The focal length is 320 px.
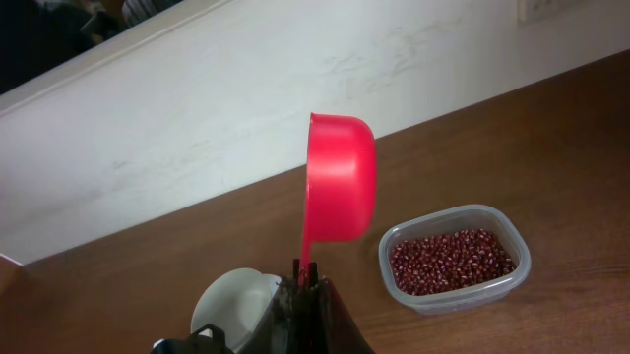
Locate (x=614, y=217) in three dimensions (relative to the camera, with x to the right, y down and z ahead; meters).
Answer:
(0.386, 0.053, 0.404)

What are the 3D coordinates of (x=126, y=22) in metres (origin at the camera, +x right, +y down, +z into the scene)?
(-0.381, -0.318, 0.649)

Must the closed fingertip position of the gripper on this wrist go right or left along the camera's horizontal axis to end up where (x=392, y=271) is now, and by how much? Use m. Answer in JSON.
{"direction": "right", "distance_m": 0.102}

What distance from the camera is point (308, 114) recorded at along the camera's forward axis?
2.205ft

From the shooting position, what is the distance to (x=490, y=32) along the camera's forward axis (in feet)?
1.92

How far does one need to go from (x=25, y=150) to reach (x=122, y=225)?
27.3 centimetres

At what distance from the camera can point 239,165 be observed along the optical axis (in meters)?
0.75

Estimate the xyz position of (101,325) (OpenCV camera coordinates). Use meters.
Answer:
(-0.413, 0.294, 0.621)

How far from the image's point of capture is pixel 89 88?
24.25 inches

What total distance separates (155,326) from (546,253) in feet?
2.06

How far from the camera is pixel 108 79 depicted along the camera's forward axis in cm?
60.7

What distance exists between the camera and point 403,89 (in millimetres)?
647

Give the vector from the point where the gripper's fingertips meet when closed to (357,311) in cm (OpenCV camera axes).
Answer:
(6.4, 15.4, 35.2)

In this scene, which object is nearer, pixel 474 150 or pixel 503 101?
pixel 474 150

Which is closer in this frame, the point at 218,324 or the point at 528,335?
the point at 528,335

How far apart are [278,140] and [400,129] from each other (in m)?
0.27

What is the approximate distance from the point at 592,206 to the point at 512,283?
0.671 ft

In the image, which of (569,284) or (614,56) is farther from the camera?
(614,56)

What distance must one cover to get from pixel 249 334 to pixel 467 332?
27.8 cm

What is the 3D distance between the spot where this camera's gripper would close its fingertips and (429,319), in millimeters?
371

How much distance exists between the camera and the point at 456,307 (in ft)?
1.26

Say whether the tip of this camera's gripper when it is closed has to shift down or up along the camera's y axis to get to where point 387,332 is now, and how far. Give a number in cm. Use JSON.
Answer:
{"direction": "down", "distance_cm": 16.7}

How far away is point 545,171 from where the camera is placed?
0.49 m

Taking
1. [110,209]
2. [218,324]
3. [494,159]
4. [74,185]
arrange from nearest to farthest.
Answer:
[218,324] < [494,159] < [74,185] < [110,209]

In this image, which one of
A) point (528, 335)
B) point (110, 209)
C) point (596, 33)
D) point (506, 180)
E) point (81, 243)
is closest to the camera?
point (528, 335)

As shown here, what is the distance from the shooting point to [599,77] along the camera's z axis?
23.29 inches
